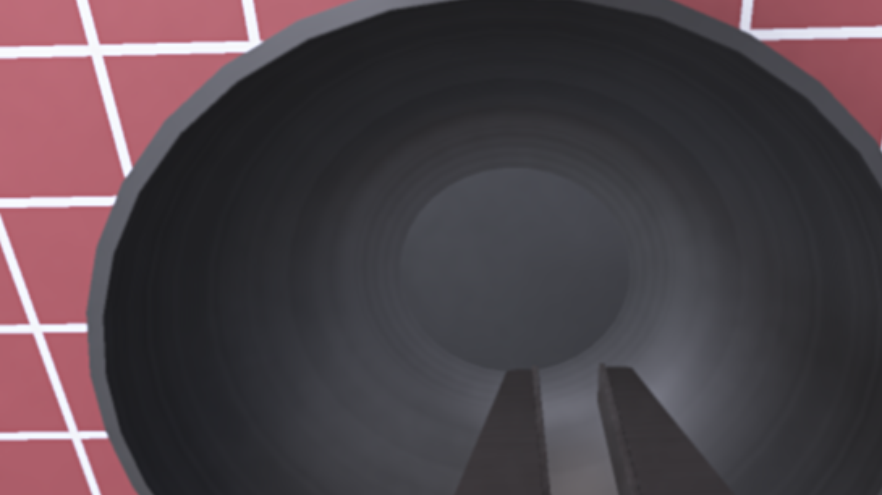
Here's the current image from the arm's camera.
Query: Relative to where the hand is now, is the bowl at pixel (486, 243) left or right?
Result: left
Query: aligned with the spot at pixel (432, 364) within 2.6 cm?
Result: nope
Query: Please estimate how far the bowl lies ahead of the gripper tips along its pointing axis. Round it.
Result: about 7 cm
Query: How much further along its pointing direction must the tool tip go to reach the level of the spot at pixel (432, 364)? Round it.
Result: about 7 cm
